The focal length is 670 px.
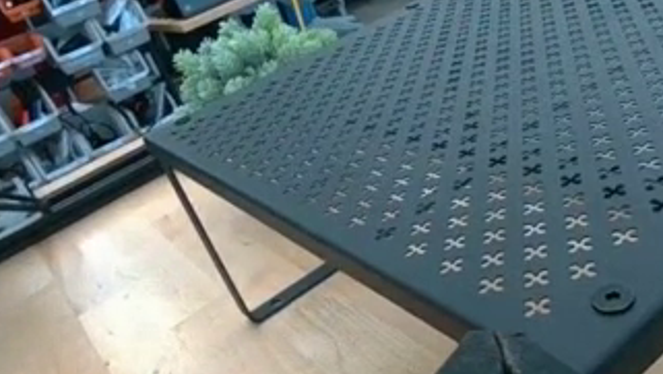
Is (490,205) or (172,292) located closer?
(490,205)

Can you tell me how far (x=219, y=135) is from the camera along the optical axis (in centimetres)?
34.7

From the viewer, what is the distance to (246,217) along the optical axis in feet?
1.947

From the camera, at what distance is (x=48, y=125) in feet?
7.438

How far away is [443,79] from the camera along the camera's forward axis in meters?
0.307

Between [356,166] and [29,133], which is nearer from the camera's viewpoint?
[356,166]

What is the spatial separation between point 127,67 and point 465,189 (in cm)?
224.5

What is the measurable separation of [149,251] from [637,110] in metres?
0.478

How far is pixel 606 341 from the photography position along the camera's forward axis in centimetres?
12.9

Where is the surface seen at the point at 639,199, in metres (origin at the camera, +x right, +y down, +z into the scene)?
(0.082, 0.003, 0.168)

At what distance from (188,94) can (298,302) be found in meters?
0.220

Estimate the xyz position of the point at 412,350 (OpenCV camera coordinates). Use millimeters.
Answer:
(45, 90, 358)

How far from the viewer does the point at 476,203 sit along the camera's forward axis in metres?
0.198

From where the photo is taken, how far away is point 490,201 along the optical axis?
0.196 m

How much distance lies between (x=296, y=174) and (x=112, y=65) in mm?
2169

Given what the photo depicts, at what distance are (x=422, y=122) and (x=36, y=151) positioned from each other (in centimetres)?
226.7

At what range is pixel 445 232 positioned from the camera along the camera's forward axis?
190 millimetres

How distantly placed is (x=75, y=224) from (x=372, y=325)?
0.448m

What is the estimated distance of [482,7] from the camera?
1.285 ft

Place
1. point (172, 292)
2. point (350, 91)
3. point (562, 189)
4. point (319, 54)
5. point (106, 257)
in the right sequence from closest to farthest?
point (562, 189)
point (350, 91)
point (319, 54)
point (172, 292)
point (106, 257)

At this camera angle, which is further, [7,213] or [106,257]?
[7,213]

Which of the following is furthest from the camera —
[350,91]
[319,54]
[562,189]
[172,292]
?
[172,292]

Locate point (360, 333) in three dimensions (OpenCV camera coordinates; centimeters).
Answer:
(1.8, 8.7, 38.8)
